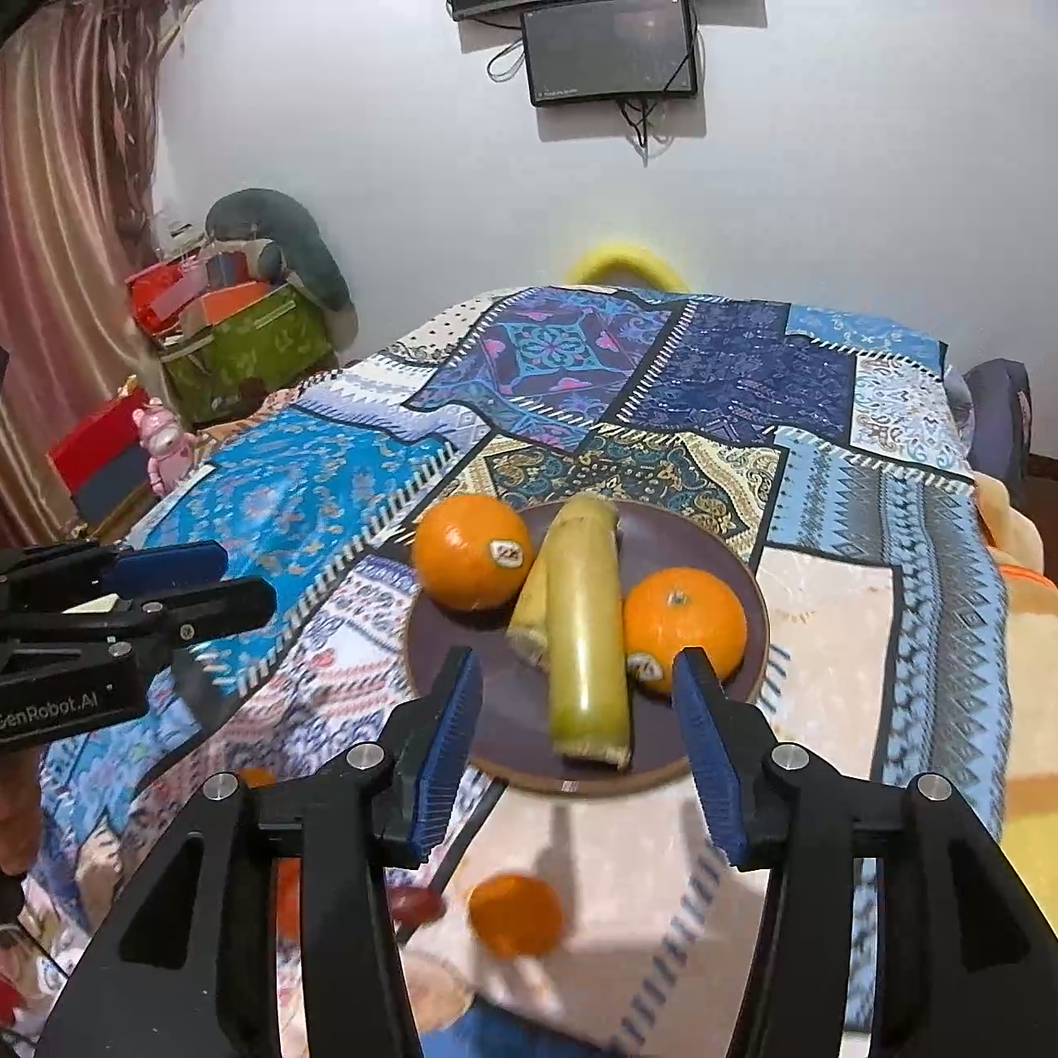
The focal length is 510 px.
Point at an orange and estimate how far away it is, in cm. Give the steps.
Position in the image: (470, 550)
Opposite edges: (412, 552), (532, 552)
Apparent size = 532 − 412 = 120 px
Actual size ≈ 6.6 cm
Distance = focal length × actual size / apparent size = 510 × 6.6 / 120 = 28.1 cm
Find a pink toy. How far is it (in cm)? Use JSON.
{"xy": [161, 444], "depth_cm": 71.8}
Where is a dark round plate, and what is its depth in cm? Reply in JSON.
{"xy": [499, 717], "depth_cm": 23.7}
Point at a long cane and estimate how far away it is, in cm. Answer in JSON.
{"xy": [584, 627], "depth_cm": 21.4}
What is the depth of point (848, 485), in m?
0.357
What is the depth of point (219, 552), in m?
0.173
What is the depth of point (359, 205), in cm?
117.7
